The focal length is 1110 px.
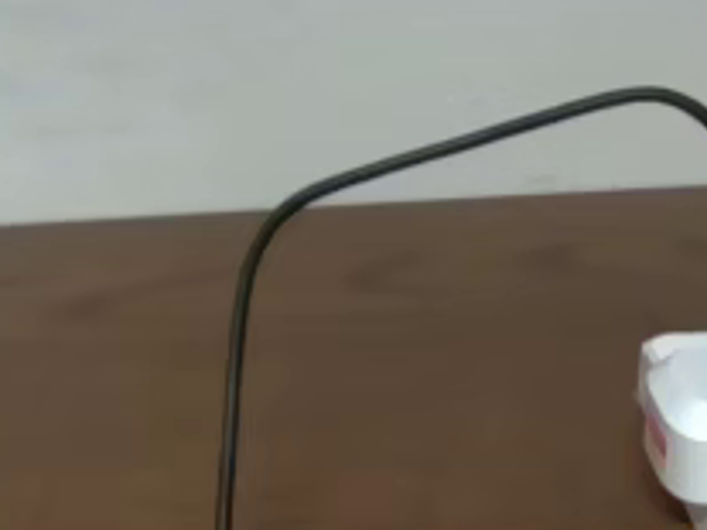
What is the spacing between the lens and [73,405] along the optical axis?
454mm

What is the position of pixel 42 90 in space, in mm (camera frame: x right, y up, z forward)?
(-158, 88, 593)

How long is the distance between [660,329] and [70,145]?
1.065 ft

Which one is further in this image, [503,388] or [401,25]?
[401,25]

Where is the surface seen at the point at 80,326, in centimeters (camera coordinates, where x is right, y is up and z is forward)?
(-12.3, -2.9, 51.5)

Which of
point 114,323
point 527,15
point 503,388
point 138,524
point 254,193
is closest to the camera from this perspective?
point 138,524

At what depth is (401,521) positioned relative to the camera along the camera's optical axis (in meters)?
0.37

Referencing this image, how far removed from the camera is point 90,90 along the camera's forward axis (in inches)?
23.38

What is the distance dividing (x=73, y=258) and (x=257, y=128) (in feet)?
0.38

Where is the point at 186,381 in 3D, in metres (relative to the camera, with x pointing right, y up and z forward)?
(-0.069, -0.049, 0.464)

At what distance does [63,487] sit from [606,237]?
0.29 metres

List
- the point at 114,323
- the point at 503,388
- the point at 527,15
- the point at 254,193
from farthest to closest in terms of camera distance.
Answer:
1. the point at 254,193
2. the point at 527,15
3. the point at 114,323
4. the point at 503,388

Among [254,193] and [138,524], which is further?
[254,193]

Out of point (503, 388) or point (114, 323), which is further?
point (114, 323)

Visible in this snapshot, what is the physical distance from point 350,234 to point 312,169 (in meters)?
0.05

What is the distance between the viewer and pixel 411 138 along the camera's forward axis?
0.61 m

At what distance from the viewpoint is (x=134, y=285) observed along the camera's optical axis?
21.54 inches

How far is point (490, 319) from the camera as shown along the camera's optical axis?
1.612ft

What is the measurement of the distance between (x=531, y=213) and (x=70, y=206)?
0.820 ft

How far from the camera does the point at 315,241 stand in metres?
0.58

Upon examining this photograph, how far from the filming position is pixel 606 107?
23.76 inches

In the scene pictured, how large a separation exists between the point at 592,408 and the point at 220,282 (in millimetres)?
205

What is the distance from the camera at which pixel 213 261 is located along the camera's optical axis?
56.5 cm
